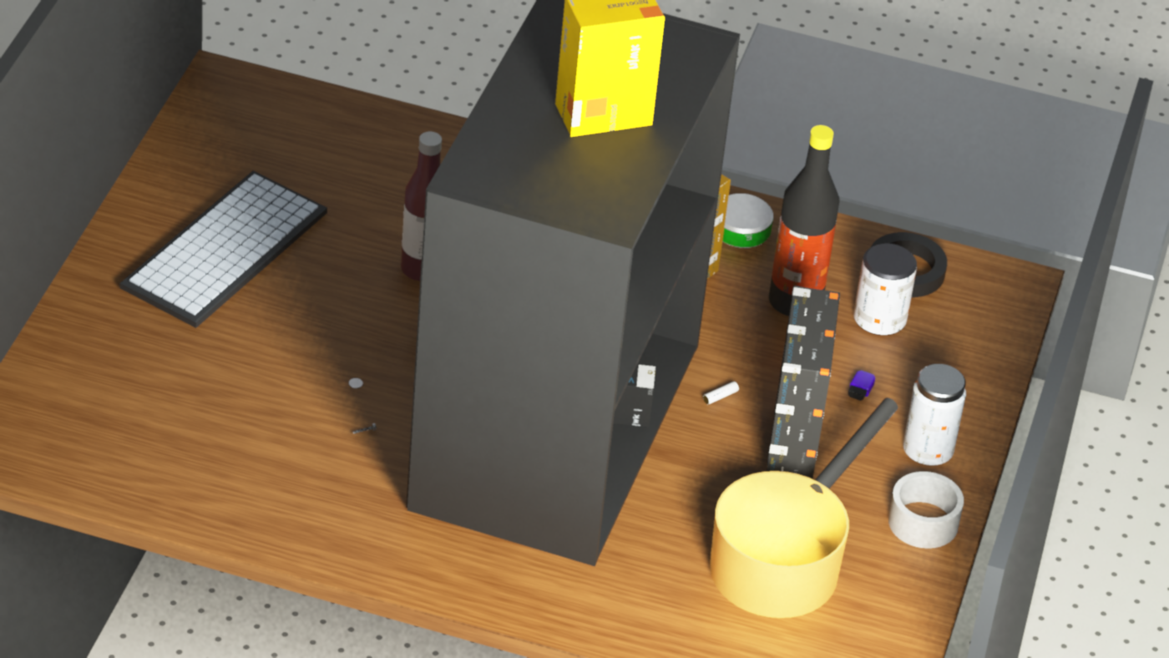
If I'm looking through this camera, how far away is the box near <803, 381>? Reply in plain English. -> Estimated at 4.67 m.
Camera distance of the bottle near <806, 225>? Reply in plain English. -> About 4.93 m from the camera.
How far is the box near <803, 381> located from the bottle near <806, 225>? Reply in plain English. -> roughly 0.34 m
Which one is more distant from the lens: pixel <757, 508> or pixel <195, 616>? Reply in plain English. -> That would be pixel <195, 616>.
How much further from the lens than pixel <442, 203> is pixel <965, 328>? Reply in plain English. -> Approximately 0.70 m.
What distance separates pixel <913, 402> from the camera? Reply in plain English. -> 4.80 m.
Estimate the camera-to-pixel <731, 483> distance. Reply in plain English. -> Maybe 4.80 m.
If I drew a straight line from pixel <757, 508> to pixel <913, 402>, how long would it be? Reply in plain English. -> Estimated: 0.26 m.
